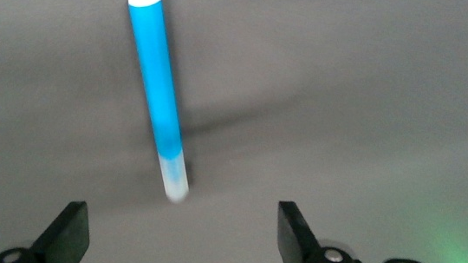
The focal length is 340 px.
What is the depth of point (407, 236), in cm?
28.1
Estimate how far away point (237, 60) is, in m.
0.188
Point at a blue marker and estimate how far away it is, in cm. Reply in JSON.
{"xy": [145, 3], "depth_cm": 15.9}
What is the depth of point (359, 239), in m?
0.277
